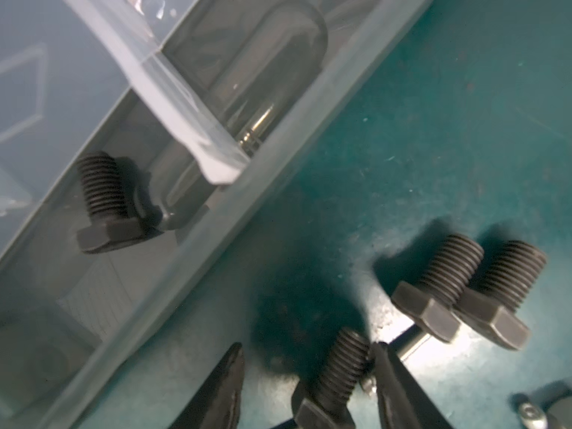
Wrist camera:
fingers -> the dark bolt located at [337, 385]: lateral, vertical, depth, in millimeters?
=> 12 mm to the right, 7 mm down, 3 mm back
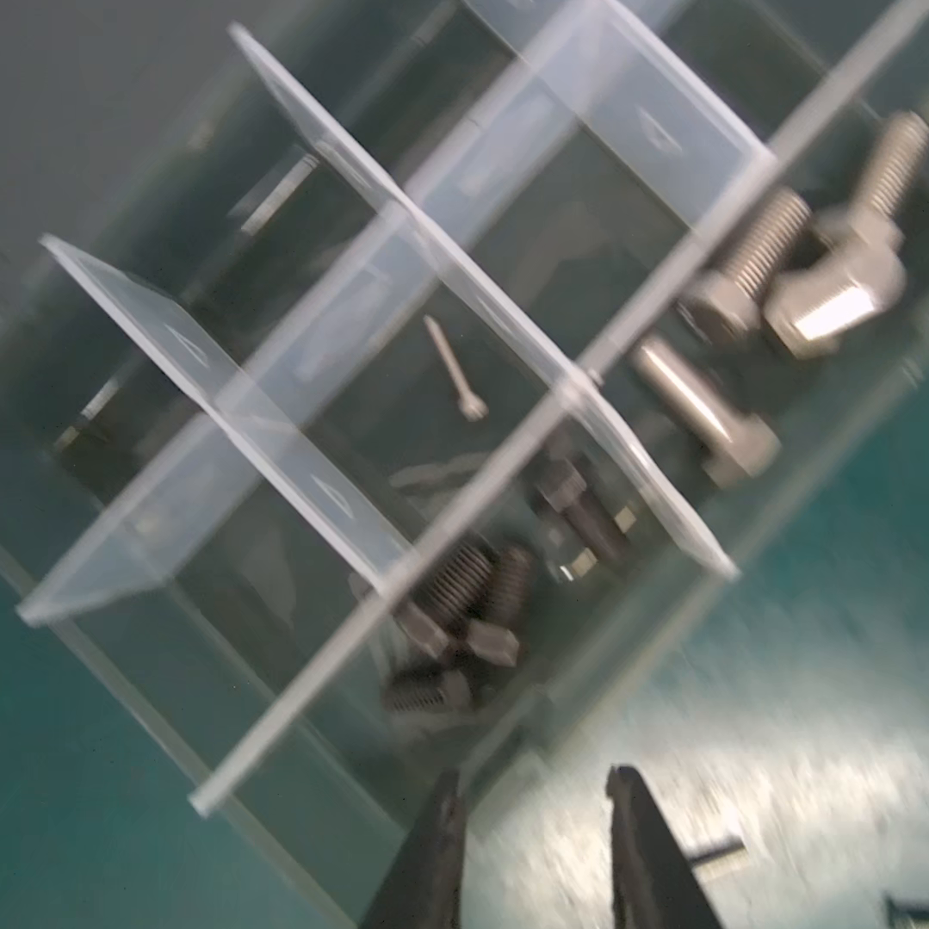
fingers -> the thin screw: lateral, vertical, depth, in millimeters?
=> 25 mm to the left, 28 mm up, 132 mm forward
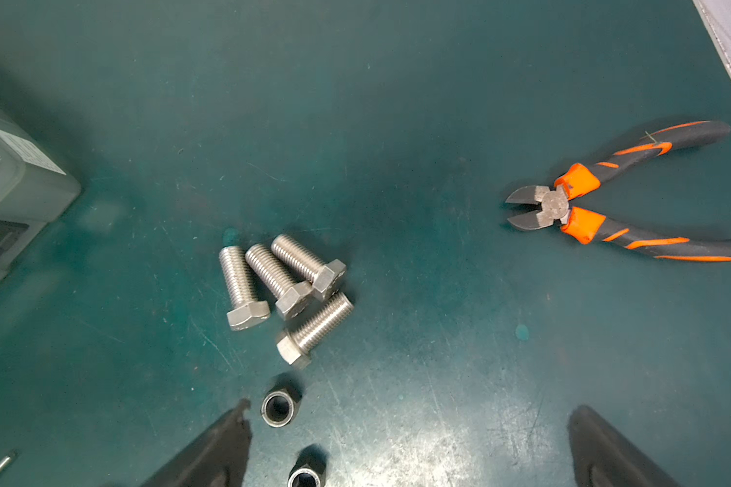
fingers -> the white sticker located at [27, 153]: lateral, vertical, depth, in millimeters?
=> 240 mm to the left, 40 mm up, 151 mm forward
